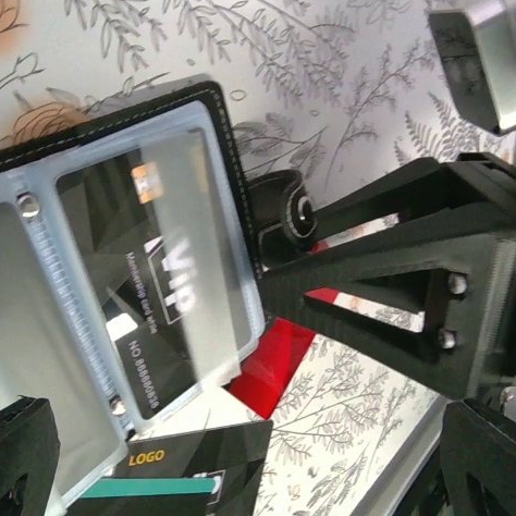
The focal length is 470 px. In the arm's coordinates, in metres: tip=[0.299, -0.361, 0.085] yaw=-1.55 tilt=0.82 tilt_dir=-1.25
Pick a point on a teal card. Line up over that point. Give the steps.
Teal card: at (148, 487)
Going straight down, the gripper lands at: (99, 341)
Error right in the image ≈ 0.021 m
Error up in the image ≈ -0.068 m
Image right, in the arm's axes = (cos(yaw), sin(yaw)) = (cos(-1.55), sin(-1.55)) = (0.021, -1.000)
Image up, in the arm's axes = (-sin(yaw), cos(yaw)) = (1.000, 0.021)
Move = error right × image right + error up × image up = 0.021 × (0.021, -1.000) + (-0.068) × (1.000, 0.021) = (-0.068, -0.022) m
Goal = tip + move = (0.299, -0.361) + (-0.068, -0.022) = (0.231, -0.383) m
Length of the move = √((-0.068)² + (-0.022)²) = 0.071 m
Lined up already (within 0.02 m)? 0.071 ≥ 0.02, so no
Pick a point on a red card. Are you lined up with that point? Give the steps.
Red card: at (284, 358)
Going straight down, the gripper lands at: (99, 341)
Error right in the image ≈ 0.098 m
Error up in the image ≈ -0.043 m
Image right, in the arm's axes = (cos(yaw), sin(yaw)) = (cos(-1.55), sin(-1.55)) = (0.021, -1.000)
Image up, in the arm's axes = (-sin(yaw), cos(yaw)) = (1.000, 0.021)
Move = error right × image right + error up × image up = 0.098 × (0.021, -1.000) + (-0.043) × (1.000, 0.021) = (-0.041, -0.099) m
Goal = tip + move = (0.299, -0.361) + (-0.041, -0.099) = (0.258, -0.460) m
Length of the move = √((-0.041)² + (-0.099)²) = 0.107 m
Lined up (within 0.02 m)? 0.107 ≥ 0.02, so no
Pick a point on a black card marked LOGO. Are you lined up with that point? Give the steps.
Black card marked LOGO: at (203, 456)
Going straight down, the gripper lands at: (99, 341)
Error right in the image ≈ 0.048 m
Error up in the image ≈ -0.070 m
Image right, in the arm's axes = (cos(yaw), sin(yaw)) = (cos(-1.55), sin(-1.55)) = (0.021, -1.000)
Image up, in the arm's axes = (-sin(yaw), cos(yaw)) = (1.000, 0.021)
Move = error right × image right + error up × image up = 0.048 × (0.021, -1.000) + (-0.070) × (1.000, 0.021) = (-0.069, -0.049) m
Goal = tip + move = (0.299, -0.361) + (-0.069, -0.049) = (0.230, -0.410) m
Length of the move = √((-0.069)² + (-0.049)²) = 0.085 m
Lined up (within 0.02 m)? 0.085 ≥ 0.02, so no
